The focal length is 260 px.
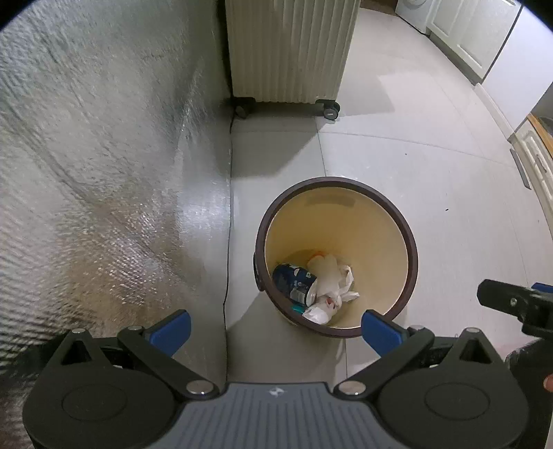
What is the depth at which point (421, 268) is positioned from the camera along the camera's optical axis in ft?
2.10

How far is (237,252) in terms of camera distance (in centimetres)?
63.4

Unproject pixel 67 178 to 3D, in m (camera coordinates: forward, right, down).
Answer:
(0.097, -0.108, -0.039)

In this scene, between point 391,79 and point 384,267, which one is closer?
point 384,267

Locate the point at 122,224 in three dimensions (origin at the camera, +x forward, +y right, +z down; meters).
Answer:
(0.163, -0.111, -0.020)

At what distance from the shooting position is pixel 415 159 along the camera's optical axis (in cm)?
77.4

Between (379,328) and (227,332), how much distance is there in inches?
19.79

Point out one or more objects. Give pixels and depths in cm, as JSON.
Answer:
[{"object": "dark can", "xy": [294, 282], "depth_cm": 54.3}, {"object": "brown-rimmed bin", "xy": [411, 241], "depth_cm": 37.3}]

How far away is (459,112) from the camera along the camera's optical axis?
3.035 ft

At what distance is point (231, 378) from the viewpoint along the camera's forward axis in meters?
0.53

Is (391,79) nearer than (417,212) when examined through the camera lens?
No

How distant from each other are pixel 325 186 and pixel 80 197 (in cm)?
36.3

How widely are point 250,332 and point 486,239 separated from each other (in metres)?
0.83

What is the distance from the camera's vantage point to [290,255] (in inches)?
22.79

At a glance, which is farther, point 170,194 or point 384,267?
point 384,267

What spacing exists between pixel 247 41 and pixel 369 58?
2.935 ft

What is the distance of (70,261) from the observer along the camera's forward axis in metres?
0.10

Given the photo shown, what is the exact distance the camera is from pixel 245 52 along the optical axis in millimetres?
562
